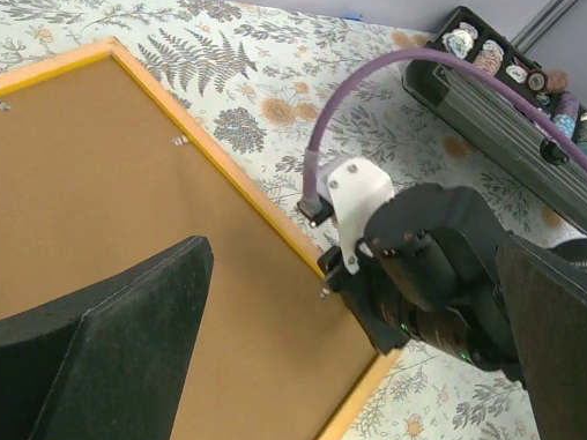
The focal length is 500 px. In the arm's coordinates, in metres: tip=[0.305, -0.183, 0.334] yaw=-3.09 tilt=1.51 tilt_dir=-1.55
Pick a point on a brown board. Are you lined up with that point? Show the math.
Brown board: at (36, 193)
Spot straight below the gripper: (167, 420)
Error right in the image ≈ -0.146 m
Error up in the image ≈ 0.163 m
Image right, in the arm's axes = (cos(yaw), sin(yaw)) = (cos(-3.09), sin(-3.09)) = (-0.999, -0.052)
Image up, in the arm's axes = (-sin(yaw), cos(yaw)) = (0.052, -0.999)
Move = error right × image right + error up × image up = -0.146 × (-0.999, -0.052) + 0.163 × (0.052, -0.999) = (0.154, -0.155) m
Goal = tip + move = (0.305, -0.183) + (0.154, -0.155) = (0.459, -0.338) m
Length of the move = √(0.154² + (-0.155)²) = 0.218 m
Lined up (within 0.02 m)? 0.218 ≥ 0.02, so no
